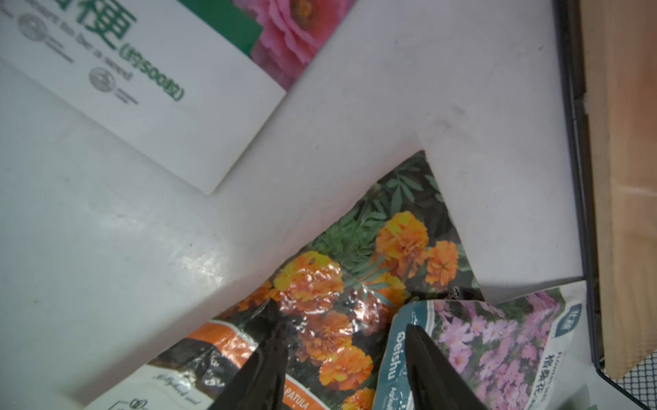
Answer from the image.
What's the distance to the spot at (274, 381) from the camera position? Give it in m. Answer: ~0.064 m
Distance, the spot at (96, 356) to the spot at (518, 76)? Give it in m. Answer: ~0.189 m
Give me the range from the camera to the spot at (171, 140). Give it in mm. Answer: ~67 mm
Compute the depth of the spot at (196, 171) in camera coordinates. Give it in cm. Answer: ~7.1 cm
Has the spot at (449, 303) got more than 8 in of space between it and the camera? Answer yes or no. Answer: no
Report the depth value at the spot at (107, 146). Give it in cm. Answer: ~6.3 cm
